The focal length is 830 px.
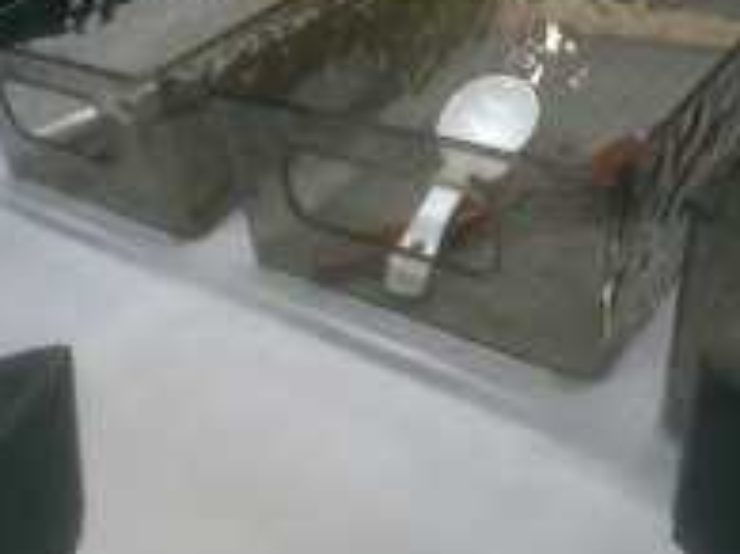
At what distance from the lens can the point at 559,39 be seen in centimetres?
47.3

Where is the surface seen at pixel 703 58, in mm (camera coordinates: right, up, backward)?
(165, 108, -435)

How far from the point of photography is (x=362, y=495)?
0.238 m

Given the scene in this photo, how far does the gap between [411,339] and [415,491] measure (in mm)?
67

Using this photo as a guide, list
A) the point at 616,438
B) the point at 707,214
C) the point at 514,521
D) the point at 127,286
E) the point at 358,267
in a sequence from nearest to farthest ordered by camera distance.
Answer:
the point at 707,214 → the point at 514,521 → the point at 616,438 → the point at 358,267 → the point at 127,286

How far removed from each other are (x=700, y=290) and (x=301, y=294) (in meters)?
0.154

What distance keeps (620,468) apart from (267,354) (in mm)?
125

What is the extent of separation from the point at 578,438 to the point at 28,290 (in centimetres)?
23.3

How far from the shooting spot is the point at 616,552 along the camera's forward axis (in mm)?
215

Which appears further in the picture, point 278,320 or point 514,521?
point 278,320

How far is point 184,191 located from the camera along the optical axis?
1.133 feet

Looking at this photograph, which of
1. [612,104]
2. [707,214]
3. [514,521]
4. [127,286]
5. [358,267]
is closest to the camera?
[707,214]

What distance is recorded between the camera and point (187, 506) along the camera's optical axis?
241 millimetres

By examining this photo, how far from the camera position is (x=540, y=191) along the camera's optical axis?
0.230 metres

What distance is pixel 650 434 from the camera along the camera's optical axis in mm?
246

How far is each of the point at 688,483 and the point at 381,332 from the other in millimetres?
207

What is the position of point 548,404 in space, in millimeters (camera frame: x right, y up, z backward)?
(55, -40, -260)

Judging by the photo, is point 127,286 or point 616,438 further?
point 127,286

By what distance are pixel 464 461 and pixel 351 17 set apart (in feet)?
0.652

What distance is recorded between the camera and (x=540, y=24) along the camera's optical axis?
48.6 cm

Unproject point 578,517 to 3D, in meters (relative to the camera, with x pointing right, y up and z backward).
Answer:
(0.056, -0.066, -0.225)

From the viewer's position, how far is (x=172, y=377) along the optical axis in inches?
11.37

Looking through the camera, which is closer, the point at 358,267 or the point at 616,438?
the point at 616,438
